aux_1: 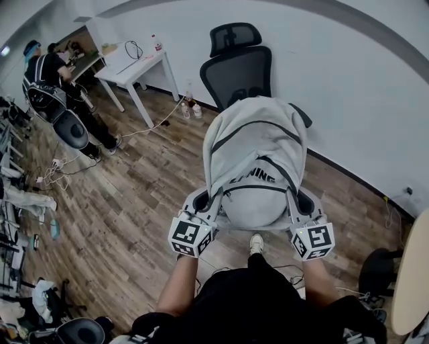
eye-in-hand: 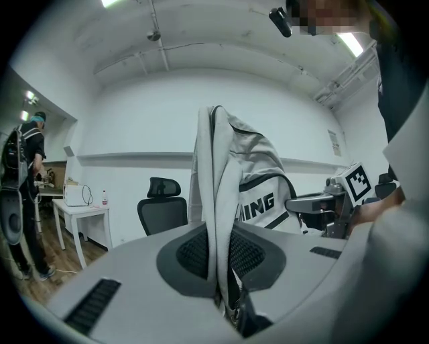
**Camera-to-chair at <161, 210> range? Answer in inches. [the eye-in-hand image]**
29

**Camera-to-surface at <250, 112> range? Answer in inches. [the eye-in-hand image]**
44

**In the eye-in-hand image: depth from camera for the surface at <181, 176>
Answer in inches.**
43

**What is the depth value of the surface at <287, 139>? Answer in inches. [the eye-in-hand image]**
44

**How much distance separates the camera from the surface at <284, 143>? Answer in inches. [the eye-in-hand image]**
43

